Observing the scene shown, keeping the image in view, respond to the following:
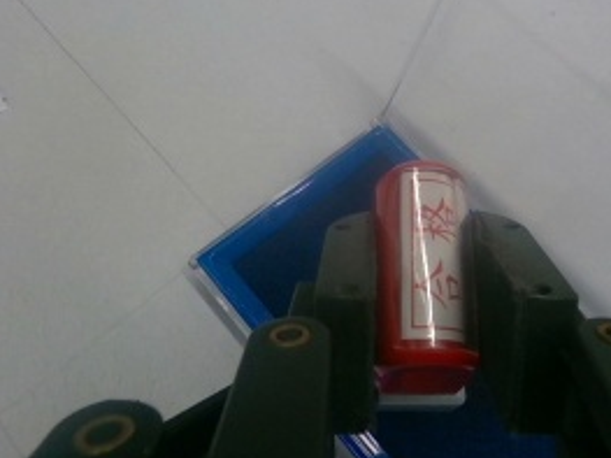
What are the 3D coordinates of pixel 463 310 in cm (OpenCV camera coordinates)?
(2.9, 1.5, 9.1)

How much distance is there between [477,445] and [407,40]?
0.548ft

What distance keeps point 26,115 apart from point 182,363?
120mm

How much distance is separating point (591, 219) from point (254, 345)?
166 mm

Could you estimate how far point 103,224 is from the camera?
0.196m

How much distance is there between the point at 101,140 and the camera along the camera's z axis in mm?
209

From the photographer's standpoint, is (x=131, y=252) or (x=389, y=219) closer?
(x=389, y=219)

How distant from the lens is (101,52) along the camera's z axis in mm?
226

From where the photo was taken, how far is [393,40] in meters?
0.221

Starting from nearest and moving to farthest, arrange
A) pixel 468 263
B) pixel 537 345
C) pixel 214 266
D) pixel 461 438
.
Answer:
pixel 537 345 → pixel 468 263 → pixel 461 438 → pixel 214 266

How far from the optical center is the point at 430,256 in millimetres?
94

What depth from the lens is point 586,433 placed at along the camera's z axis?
0.212 ft

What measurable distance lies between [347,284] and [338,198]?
0.099 meters

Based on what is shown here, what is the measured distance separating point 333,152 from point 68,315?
0.361 feet

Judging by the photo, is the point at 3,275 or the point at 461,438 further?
the point at 3,275

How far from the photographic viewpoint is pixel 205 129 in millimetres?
209

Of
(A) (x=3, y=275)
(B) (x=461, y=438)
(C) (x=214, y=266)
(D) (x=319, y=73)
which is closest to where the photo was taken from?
(B) (x=461, y=438)

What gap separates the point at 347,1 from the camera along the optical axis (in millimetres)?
231

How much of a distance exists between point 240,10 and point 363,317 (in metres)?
0.194

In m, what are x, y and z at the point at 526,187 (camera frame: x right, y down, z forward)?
(0.088, -0.017, 0.191)

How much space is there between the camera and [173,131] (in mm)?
209

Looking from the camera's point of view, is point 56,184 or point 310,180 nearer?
point 310,180

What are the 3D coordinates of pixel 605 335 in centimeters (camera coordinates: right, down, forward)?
(4.2, 1.5, 6.5)
